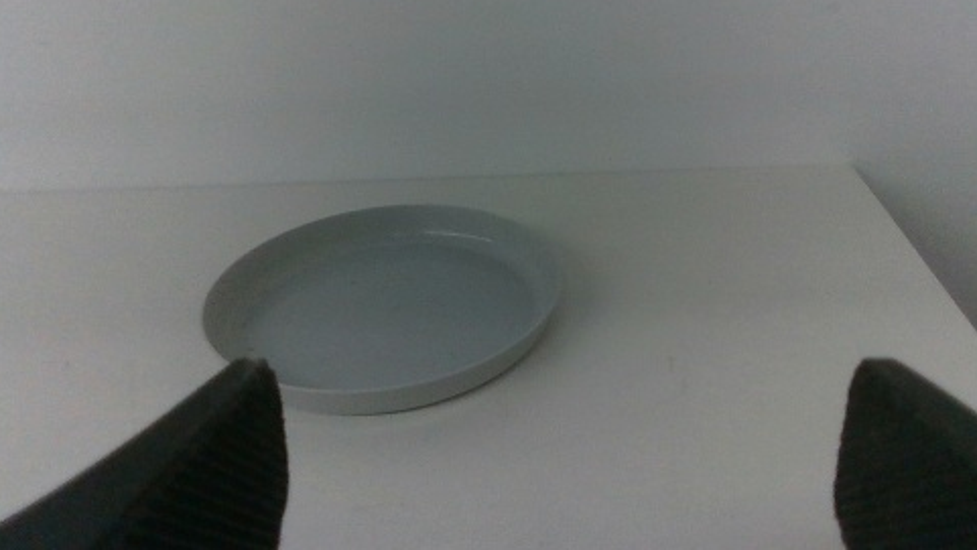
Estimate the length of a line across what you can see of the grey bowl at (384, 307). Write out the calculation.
True size ≈ 18.3 cm
Edges: (208, 339), (561, 280)
Apparent size = sqrt((561 - 208)^2 + (339 - 280)^2) = 358 px
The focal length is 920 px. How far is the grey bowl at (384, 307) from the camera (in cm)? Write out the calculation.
Distance = focal length * true size / apparent size = 920 * 18.3 / 358 = 47.0 cm
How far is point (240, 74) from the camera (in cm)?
64.1
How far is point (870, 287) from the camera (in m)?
0.505
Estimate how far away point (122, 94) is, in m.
0.650
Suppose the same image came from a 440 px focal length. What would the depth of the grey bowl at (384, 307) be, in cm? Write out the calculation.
Distance = focal length * true size / apparent size = 440 * 18.3 / 358 = 22.5 cm
